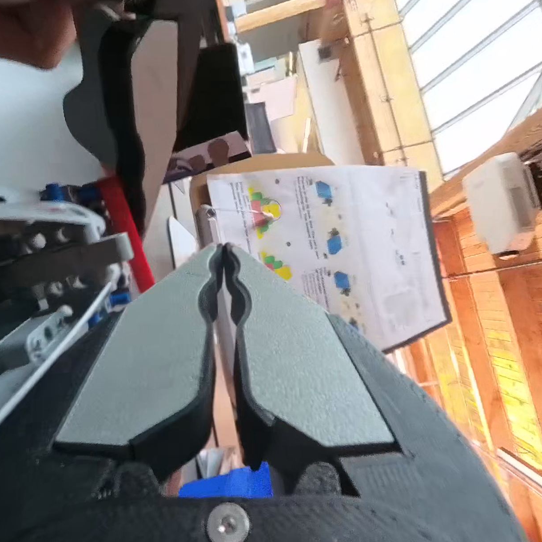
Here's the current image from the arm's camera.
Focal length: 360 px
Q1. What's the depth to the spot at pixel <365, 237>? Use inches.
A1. I'd estimate 22.5 inches.

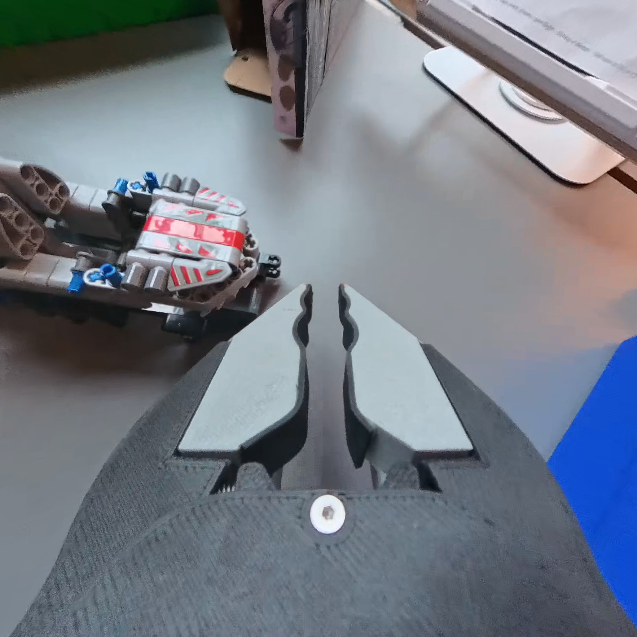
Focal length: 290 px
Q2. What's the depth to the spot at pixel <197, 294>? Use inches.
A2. I'd estimate 5.3 inches.

